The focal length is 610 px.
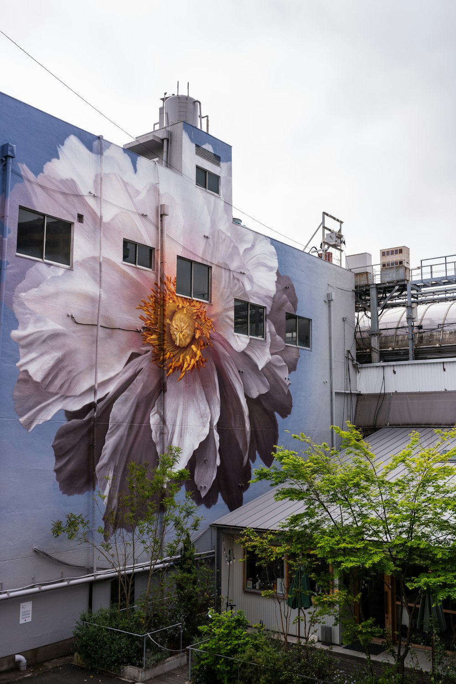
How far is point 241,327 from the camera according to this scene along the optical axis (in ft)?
84.8

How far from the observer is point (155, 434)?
21453 mm

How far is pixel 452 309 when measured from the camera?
32.4m

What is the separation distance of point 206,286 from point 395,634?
557 inches

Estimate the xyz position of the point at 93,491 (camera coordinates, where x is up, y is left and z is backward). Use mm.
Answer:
(-4680, 4223, -19094)

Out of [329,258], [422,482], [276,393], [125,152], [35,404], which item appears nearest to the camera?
[422,482]

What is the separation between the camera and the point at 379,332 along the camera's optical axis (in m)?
32.6

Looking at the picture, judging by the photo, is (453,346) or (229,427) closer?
(229,427)

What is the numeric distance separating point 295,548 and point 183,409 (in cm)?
839

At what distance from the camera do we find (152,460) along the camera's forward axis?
2130cm

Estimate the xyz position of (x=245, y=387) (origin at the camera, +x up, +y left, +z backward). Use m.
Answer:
(-1.90, -0.74, -25.58)

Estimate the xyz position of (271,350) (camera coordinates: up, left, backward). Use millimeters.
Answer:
(-375, -1934, -27062)

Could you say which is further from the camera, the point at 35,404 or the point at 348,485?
the point at 35,404

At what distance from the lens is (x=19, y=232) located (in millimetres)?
17938

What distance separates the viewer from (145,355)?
21438 millimetres

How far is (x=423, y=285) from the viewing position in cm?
3259

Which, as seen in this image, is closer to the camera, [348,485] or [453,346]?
[348,485]

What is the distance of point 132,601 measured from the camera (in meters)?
20.2

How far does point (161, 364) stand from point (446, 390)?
559 inches

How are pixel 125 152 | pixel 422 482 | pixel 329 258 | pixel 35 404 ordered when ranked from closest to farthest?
pixel 422 482
pixel 35 404
pixel 125 152
pixel 329 258

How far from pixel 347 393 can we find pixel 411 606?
1385 cm

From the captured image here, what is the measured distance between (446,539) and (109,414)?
35.7 ft

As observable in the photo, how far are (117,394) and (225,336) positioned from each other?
237 inches
